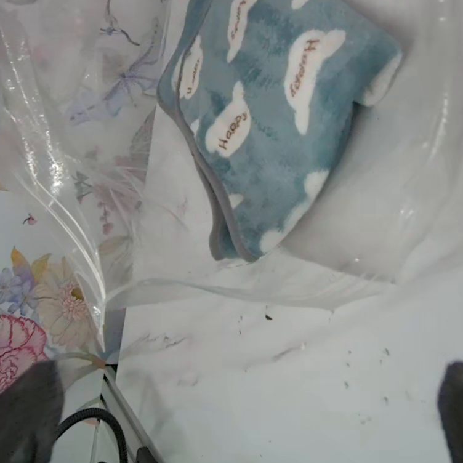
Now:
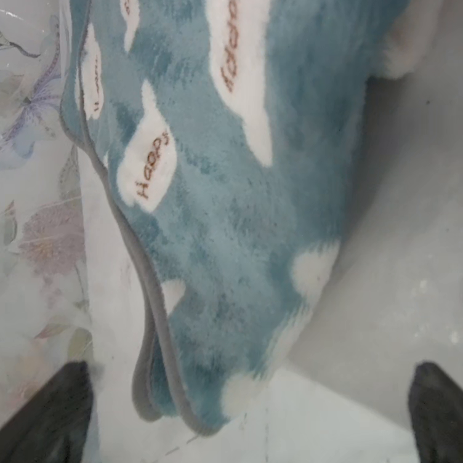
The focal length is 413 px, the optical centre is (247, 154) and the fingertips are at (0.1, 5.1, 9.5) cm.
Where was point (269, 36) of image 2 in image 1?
[318, 75]
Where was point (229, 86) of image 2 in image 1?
[292, 94]
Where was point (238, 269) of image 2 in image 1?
[277, 184]
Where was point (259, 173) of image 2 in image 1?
[298, 138]
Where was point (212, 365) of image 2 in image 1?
[257, 228]
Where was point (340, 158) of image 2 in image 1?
[337, 131]
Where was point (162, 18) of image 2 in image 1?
[259, 49]
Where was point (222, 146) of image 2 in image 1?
[281, 123]
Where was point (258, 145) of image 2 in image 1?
[301, 124]
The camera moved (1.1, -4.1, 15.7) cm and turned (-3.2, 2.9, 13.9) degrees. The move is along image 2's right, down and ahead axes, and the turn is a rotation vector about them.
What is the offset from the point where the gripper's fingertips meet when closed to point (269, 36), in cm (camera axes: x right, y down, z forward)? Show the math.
In image 1: (318, 75)
Lens distortion: small
Without the rotation = (318, 75) rotated by (3.2, -2.9, -13.9) degrees = (274, 39)
Disparity in x = 274 - 269 = 5 px, too small to triangulate
Estimated depth ≈ 11.7 cm
Right of the camera ≈ 0.6 cm
Down from the camera ≈ -3.1 cm
Offset = (right, down, depth) - fingertips = (0.6, -3.1, 11.7) - (0.1, 5.1, 9.5) = (0.5, -8.2, 2.2) cm
Between the fingers? no
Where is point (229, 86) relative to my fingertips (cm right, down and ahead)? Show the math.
In image 1: (292, 94)
Lens distortion: small
Without the rotation = (292, 94) rotated by (3.2, -2.9, -13.9) degrees = (253, 64)
Disparity in x = 253 - 229 = 24 px
Pixels from centre = 253 - 247 = 6 px
Depth = (focal length * move right - pixels from centre * move ahead) / disparity = (413 * 1.1 - 6 * 15.7) / 24 = (454.3 - 94.2) / 24 = 360.1 / 24 = 15.0 cm
Right of the camera ≈ -0.7 cm
Down from the camera ≈ -2.3 cm
Offset = (right, down, depth) - fingertips = (-0.7, -2.3, 15.0) - (0.1, 5.1, 9.5) = (-0.8, -7.4, 5.5) cm
Between the fingers? no
